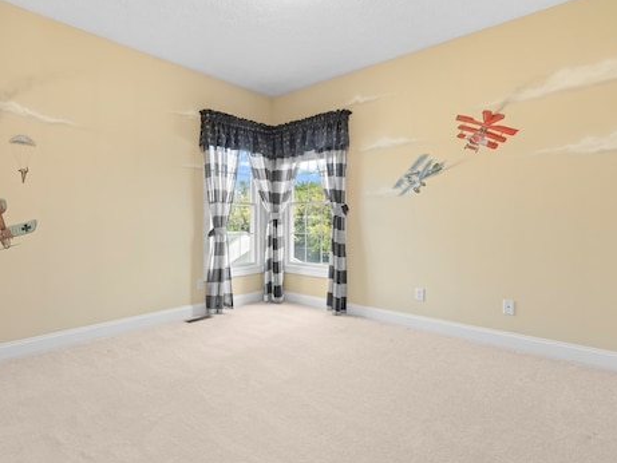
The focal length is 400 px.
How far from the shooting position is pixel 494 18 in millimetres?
3353

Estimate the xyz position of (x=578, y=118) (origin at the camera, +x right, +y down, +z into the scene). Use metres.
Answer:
(2.08, -0.88, 3.13)

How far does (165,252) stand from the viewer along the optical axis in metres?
4.10

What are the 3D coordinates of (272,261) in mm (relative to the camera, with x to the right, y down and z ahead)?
(-478, 378, 5112)

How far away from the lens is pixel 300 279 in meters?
5.09

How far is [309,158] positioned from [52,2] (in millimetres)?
2950

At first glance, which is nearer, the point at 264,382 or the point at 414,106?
the point at 264,382

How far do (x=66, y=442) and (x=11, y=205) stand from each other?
6.50 feet

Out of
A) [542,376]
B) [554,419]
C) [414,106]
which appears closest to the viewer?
[554,419]

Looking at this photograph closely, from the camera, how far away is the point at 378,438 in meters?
2.10

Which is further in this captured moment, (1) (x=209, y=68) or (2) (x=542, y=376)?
(1) (x=209, y=68)

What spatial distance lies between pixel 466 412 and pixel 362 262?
222 centimetres

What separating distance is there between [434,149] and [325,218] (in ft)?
5.18

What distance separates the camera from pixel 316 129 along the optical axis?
4666 mm

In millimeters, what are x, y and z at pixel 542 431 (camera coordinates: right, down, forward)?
(1236, 1056, 2219)

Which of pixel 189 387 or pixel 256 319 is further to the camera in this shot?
pixel 256 319

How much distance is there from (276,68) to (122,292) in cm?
284

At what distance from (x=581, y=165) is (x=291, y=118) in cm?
318

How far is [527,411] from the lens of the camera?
7.97 ft

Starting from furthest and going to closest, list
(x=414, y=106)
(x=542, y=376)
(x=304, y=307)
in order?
(x=304, y=307) → (x=414, y=106) → (x=542, y=376)

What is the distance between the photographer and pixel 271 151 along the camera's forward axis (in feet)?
16.8

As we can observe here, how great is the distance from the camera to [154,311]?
13.1 ft

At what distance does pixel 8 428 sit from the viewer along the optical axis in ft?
6.79
